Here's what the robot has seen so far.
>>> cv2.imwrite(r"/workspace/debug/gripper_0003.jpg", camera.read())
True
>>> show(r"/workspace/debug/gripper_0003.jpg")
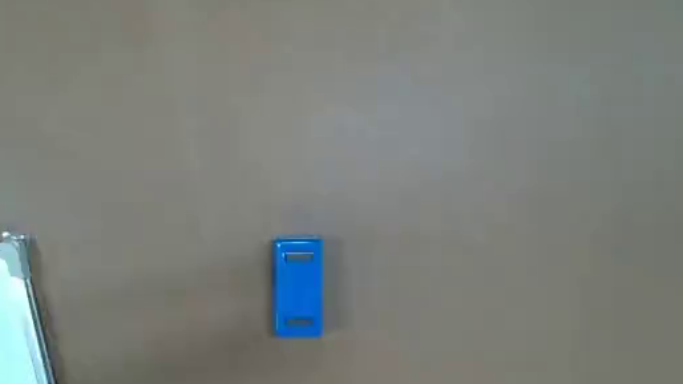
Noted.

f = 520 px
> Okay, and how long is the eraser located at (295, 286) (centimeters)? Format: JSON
{"value_cm": 11.0}
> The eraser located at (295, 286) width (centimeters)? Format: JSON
{"value_cm": 5.6}
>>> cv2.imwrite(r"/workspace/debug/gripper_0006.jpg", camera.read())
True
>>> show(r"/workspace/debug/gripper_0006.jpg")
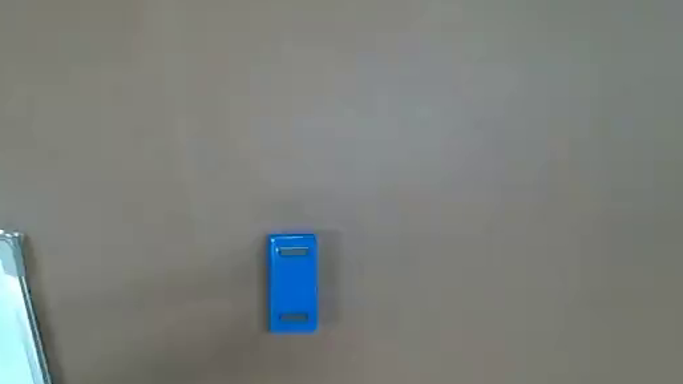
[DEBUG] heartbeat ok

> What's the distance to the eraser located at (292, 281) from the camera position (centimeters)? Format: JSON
{"value_cm": 55.8}
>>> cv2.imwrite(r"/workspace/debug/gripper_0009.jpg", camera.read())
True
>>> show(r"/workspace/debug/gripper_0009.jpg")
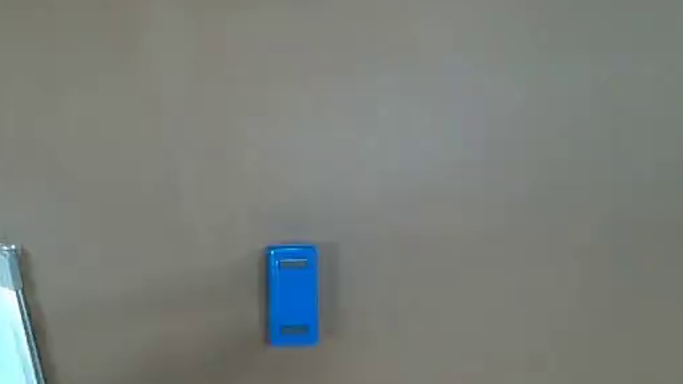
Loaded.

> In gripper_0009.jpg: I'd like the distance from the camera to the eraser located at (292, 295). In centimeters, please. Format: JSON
{"value_cm": 54.9}
